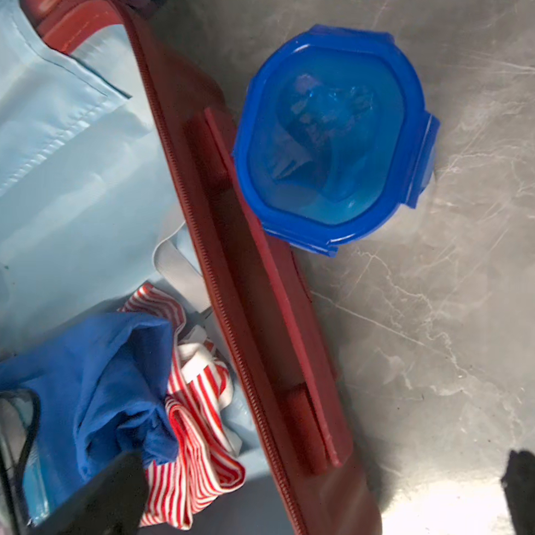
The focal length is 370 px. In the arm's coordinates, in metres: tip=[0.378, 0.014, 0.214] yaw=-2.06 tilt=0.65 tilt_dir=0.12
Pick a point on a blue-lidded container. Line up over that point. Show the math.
Blue-lidded container: at (333, 89)
Going straight down, the gripper lands at: (423, 345)
Error right in the picture ≈ -0.017 m
Error up in the picture ≈ 0.123 m
Picture right, in the arm's axes = (cos(yaw), sin(yaw)) = (cos(-2.06), sin(-2.06)) = (-0.470, -0.883)
Picture up, in the arm's axes = (-sin(yaw), cos(yaw)) = (0.883, -0.470)
Move = error right × picture right + error up × picture up = -0.017 × (-0.470, -0.883) + 0.123 × (0.883, -0.470) = (0.117, -0.043) m
Goal = tip + move = (0.378, 0.014) + (0.117, -0.043) = (0.495, -0.029) m
Length of the move = √(0.117² + (-0.043)²) = 0.125 m
Lined up before the move (within 0.02 m)? 0.125 ≥ 0.02, so no
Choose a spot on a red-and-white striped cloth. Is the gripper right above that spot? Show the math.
Red-and-white striped cloth: at (205, 472)
Going straight down, the gripper lands at: (423, 345)
Error right in the picture ≈ -0.153 m
Error up in the picture ≈ -0.089 m
Picture right, in the arm's axes = (cos(yaw), sin(yaw)) = (cos(-2.06), sin(-2.06)) = (-0.470, -0.883)
Picture up, in the arm's axes = (-sin(yaw), cos(yaw)) = (0.883, -0.470)
Move = error right × picture right + error up × picture up = -0.153 × (-0.470, -0.883) + (-0.089) × (0.883, -0.470) = (-0.007, 0.177) m
Goal = tip + move = (0.378, 0.014) + (-0.007, 0.177) = (0.371, 0.191) m
Length of the move = √((-0.007)² + 0.177²) = 0.177 m
Lined up (within 0.02 m)? 0.177 ≥ 0.02, so no
